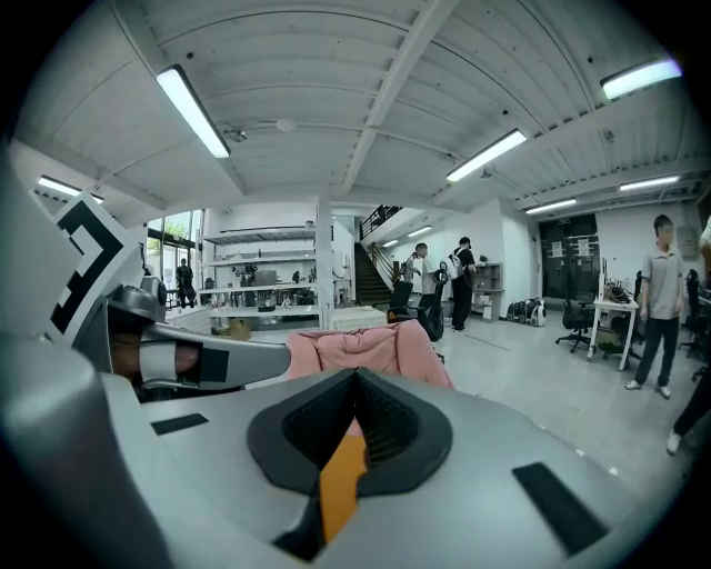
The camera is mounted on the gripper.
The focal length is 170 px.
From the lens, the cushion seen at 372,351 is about 0.70 meters away.
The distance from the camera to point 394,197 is 3.14 meters.
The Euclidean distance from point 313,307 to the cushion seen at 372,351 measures 2.17 meters.
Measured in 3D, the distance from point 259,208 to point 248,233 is 2.64 meters.
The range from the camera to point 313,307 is 2.72 meters.
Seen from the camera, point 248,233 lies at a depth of 2.19 meters.
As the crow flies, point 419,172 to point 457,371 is 3.03 meters.
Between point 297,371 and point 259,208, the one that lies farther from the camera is point 259,208.
